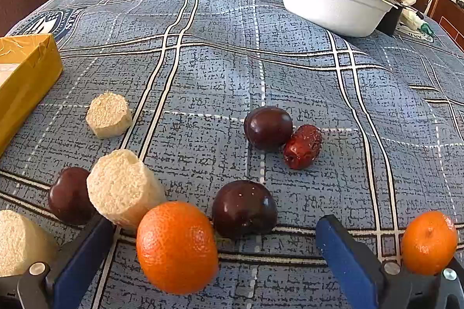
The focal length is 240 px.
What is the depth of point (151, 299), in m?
0.091
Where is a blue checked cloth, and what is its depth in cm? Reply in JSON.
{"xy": [255, 59], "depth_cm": 18.6}
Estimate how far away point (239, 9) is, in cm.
23.0
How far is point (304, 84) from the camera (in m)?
0.171
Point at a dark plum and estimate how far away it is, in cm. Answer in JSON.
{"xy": [243, 208], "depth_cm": 9.9}
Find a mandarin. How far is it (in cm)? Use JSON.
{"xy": [177, 247], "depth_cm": 7.4}
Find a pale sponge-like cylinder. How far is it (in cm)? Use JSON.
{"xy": [122, 188], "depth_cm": 9.2}
